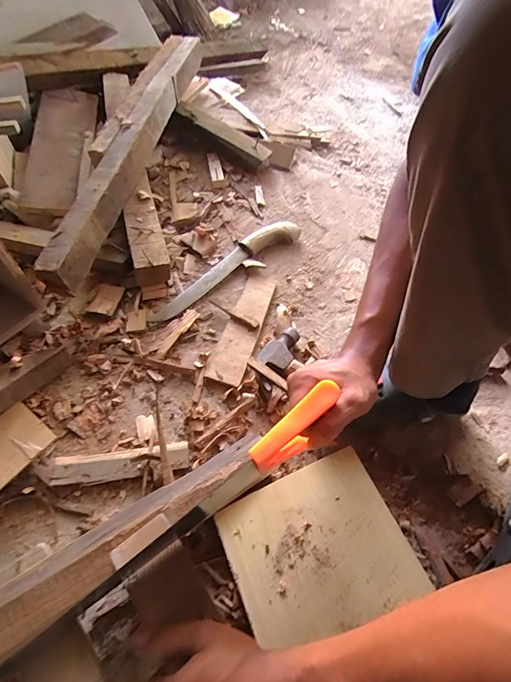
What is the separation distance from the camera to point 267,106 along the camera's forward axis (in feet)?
4.003

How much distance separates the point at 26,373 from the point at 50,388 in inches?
1.70

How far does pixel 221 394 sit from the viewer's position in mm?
567

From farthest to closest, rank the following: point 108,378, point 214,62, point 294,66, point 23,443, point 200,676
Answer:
point 294,66 > point 214,62 > point 108,378 > point 23,443 > point 200,676

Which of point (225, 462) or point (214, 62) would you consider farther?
point (214, 62)

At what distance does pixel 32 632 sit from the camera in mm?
331

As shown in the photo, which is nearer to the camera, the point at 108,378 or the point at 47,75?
the point at 108,378

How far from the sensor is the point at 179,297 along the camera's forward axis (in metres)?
0.665

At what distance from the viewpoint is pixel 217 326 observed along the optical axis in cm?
64.6

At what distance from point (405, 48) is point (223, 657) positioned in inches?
82.71

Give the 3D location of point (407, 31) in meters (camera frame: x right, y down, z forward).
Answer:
(0.718, -1.466, 1.735)

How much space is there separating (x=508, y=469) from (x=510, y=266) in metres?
0.384

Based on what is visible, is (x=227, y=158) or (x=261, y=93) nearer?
(x=227, y=158)

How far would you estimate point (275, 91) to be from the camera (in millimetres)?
1283

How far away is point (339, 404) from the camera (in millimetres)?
334

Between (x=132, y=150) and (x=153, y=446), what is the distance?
541mm

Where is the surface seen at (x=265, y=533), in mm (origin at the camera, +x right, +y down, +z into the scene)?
(12, 225, 429)

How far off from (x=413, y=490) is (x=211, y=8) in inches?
77.59

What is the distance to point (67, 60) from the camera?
2.858 ft

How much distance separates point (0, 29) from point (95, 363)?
3.129 ft

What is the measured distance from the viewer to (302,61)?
1468 millimetres

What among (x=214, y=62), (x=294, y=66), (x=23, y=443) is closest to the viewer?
(x=23, y=443)

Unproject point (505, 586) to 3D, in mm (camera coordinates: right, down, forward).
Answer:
(128, 126, 187)
